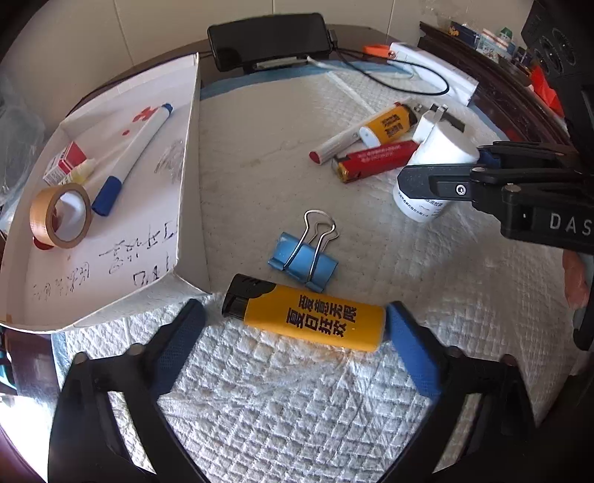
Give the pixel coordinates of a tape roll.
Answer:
(61, 216)

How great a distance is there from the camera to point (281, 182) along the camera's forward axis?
14.8 centimetres

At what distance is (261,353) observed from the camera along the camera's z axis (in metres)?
0.104

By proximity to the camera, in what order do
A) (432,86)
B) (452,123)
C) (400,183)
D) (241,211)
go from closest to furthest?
(400,183), (241,211), (452,123), (432,86)

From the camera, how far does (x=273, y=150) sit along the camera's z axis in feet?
0.530

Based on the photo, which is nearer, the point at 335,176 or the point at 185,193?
the point at 185,193

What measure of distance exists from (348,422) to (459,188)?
0.124 m

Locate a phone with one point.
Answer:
(267, 39)

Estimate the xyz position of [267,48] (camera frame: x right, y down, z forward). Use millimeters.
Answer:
(-33, -246, 210)

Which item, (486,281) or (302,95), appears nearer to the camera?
(486,281)

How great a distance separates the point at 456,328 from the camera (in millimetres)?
105

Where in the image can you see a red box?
(65, 164)

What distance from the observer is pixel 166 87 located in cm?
22.3

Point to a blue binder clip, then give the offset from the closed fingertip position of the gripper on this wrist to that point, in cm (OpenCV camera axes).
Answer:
(303, 260), offset (0.5, -2.6, -1.3)

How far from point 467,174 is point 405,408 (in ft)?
0.395

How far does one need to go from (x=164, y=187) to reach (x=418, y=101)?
0.931 ft

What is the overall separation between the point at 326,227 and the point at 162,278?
0.093 meters

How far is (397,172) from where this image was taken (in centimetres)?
15.4

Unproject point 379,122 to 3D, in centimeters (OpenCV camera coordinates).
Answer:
(6.9, -9.7, 15.7)

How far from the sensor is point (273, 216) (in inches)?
5.38

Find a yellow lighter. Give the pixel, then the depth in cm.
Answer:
[312, 321], 9.9 cm

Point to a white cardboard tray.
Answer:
(189, 167)

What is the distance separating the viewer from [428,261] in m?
0.124
